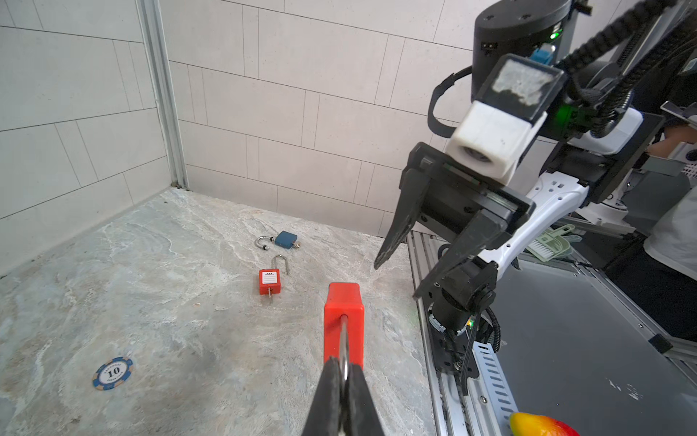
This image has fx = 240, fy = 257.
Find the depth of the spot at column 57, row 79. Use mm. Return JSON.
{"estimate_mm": 445}
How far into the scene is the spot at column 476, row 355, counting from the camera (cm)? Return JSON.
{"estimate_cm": 42.9}
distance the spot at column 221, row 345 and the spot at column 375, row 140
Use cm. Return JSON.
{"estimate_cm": 55.0}
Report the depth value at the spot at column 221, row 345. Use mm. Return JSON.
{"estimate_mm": 376}
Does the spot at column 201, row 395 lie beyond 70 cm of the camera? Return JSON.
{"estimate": false}
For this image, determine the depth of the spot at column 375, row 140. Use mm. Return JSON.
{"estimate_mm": 647}
